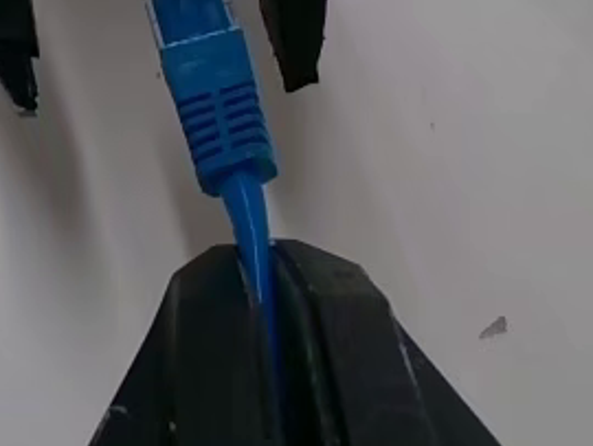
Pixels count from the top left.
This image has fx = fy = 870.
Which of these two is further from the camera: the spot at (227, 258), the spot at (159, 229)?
the spot at (159, 229)
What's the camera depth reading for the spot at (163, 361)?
2.9in
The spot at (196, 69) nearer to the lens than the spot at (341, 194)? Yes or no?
yes
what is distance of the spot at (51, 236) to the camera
6.2in
